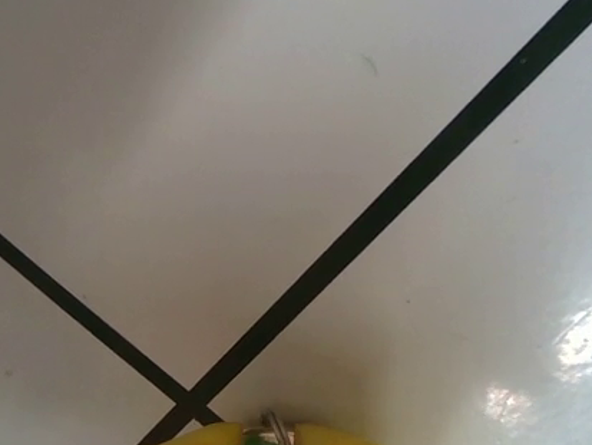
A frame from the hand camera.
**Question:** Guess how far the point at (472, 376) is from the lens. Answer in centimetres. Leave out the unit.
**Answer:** 9

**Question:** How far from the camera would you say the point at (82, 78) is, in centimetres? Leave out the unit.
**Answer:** 8

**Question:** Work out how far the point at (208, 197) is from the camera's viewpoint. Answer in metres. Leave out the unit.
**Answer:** 0.09

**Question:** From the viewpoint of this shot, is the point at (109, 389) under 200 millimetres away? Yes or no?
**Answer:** Yes.

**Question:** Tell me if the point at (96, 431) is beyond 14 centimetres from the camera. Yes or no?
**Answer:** No.

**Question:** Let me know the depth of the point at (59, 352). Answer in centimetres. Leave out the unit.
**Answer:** 10

